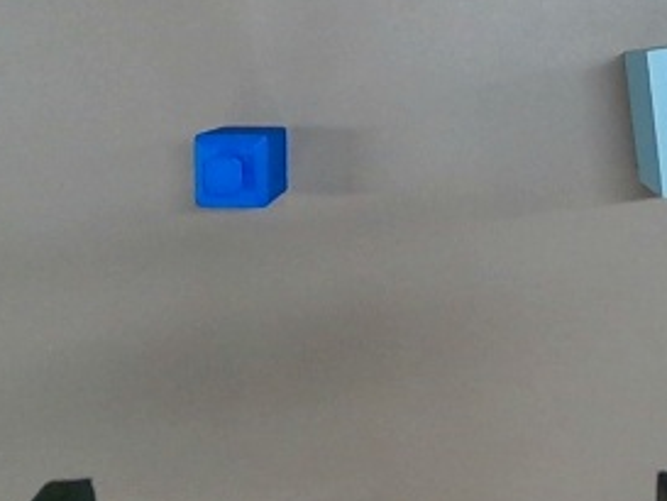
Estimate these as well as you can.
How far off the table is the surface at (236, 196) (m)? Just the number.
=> 0.074
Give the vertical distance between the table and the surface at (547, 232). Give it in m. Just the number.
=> 0.000
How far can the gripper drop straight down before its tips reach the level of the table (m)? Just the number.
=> 0.495
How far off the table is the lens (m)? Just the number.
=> 0.644
